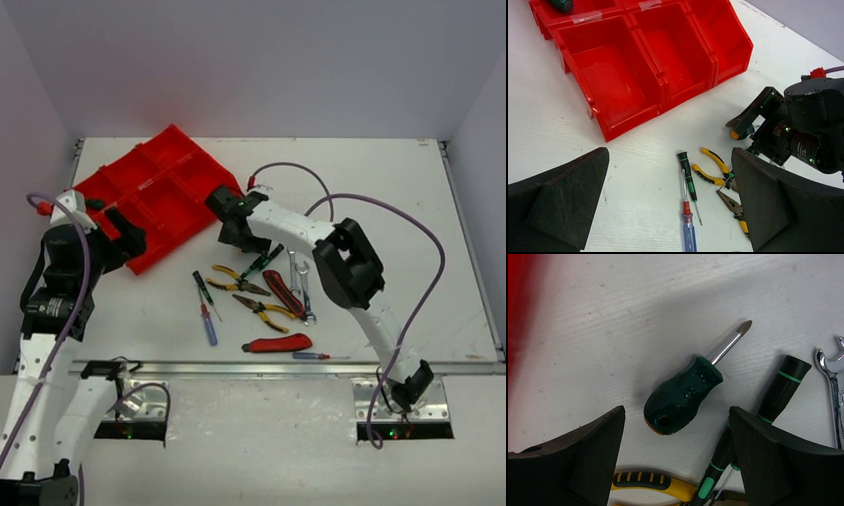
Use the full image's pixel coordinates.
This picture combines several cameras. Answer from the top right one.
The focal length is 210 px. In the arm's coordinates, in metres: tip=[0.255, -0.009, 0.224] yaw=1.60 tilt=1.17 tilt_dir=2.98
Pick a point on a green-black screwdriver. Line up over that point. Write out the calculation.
Green-black screwdriver: pixel (689, 176)
Spot straight below the gripper: (619, 168)
Error right in the picture ~ 0.129 m
Error up in the picture ~ -0.013 m
Picture right, in the arm's axes = (cos(yaw), sin(yaw)) = (cos(1.60), sin(1.60)) = (-0.029, 1.000)
Picture up, in the arm's axes = (-sin(yaw), cos(yaw)) = (-1.000, -0.029)
Move = error right * picture right + error up * picture up = 0.129 * (-0.029, 1.000) + (-0.013) * (-1.000, -0.029) = (0.009, 0.129) m
Goal = tip + move = (0.255, -0.009) + (0.009, 0.129) = (0.264, 0.120) m
Length of the move = sqrt(0.009**2 + 0.129**2) = 0.129 m
Lined up before moving (within 0.02 m)? 0.129 >= 0.02, so no
